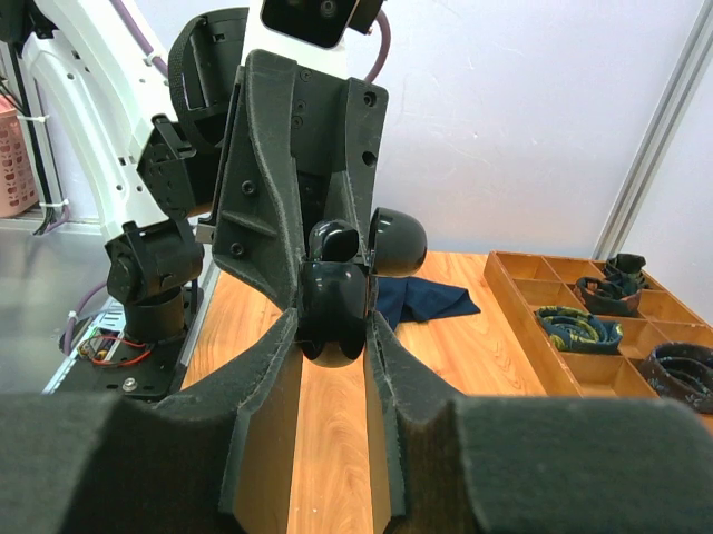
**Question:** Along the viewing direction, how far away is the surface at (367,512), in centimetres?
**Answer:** 36.0 cm

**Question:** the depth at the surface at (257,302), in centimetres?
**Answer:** 60.6 cm

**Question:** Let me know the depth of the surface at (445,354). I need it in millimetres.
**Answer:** 554 mm

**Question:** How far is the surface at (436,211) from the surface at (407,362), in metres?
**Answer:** 0.723 m

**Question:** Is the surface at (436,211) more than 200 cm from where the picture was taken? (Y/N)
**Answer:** N

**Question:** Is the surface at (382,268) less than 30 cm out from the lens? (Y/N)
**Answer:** Y

